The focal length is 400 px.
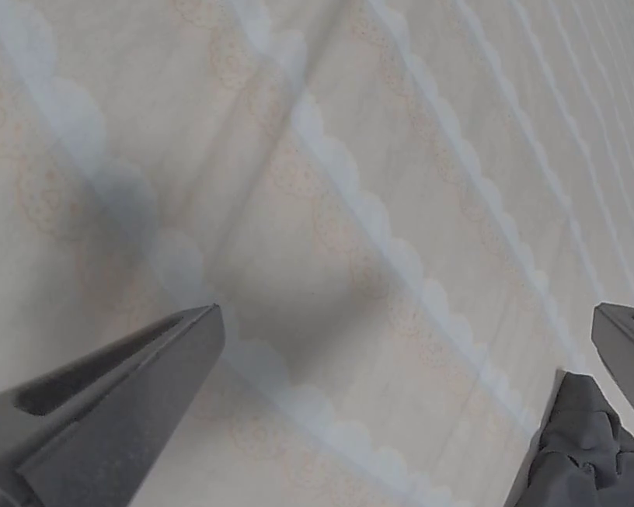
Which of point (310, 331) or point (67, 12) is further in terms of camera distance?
point (310, 331)

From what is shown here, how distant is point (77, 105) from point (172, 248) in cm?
5.3

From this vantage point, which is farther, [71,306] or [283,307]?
[283,307]

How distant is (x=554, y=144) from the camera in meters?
0.278

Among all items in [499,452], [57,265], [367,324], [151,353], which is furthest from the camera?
[499,452]

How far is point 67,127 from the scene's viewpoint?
4.35 inches

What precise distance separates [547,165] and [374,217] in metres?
0.180

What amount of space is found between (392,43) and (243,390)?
0.165 metres

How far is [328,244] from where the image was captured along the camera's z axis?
166mm

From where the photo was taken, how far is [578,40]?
1.063 ft

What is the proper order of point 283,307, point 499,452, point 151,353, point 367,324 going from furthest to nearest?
point 499,452
point 367,324
point 283,307
point 151,353

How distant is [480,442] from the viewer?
23.2 cm

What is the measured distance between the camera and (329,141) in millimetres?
162

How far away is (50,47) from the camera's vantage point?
0.338 feet

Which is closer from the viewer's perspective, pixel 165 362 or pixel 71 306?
pixel 165 362

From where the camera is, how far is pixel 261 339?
15.3 centimetres

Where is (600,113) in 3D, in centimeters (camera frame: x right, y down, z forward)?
(30.6, -13.6, 34.9)

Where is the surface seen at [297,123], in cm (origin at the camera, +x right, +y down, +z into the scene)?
(-0.9, -5.0, 15.3)

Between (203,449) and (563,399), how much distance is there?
0.848 ft

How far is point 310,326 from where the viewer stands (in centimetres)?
16.4

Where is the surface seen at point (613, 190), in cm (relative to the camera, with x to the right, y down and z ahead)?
(31.9, -5.0, 36.4)

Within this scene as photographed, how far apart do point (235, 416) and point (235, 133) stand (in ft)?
0.327

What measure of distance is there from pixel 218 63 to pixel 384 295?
11.9cm
